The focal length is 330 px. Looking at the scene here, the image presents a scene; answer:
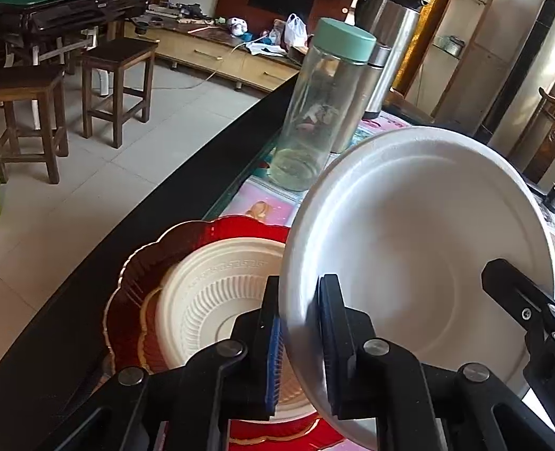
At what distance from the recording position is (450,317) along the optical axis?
0.487ft

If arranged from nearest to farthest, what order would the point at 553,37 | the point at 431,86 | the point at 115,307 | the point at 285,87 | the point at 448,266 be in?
the point at 448,266 < the point at 115,307 < the point at 285,87 < the point at 553,37 < the point at 431,86

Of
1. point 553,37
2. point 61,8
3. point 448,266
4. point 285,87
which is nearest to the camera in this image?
point 448,266

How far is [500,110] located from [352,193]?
2330mm

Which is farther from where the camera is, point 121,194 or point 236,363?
point 121,194

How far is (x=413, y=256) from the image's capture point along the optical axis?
15.3 centimetres

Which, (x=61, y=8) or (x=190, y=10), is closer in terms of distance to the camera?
(x=61, y=8)

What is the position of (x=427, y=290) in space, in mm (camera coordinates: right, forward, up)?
(76, 152, -34)

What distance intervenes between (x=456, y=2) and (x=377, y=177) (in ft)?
8.14

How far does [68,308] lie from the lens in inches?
8.92

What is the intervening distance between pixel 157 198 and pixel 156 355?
0.19 meters

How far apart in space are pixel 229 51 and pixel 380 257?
2.37m

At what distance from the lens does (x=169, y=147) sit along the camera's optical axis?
1.60 metres

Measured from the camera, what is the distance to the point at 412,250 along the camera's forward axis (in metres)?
0.15

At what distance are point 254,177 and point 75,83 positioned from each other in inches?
85.38

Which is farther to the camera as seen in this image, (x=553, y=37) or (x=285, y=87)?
(x=553, y=37)

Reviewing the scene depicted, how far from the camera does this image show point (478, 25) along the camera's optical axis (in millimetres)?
1633

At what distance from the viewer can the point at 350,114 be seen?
46.2cm

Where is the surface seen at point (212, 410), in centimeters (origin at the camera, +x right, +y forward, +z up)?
(-1.4, 6.0, -3.9)

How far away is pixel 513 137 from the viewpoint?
1.70 metres

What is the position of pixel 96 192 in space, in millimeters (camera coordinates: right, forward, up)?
(-788, 1261, 127)

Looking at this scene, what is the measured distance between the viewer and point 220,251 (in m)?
0.26

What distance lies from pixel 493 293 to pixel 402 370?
0.10 m
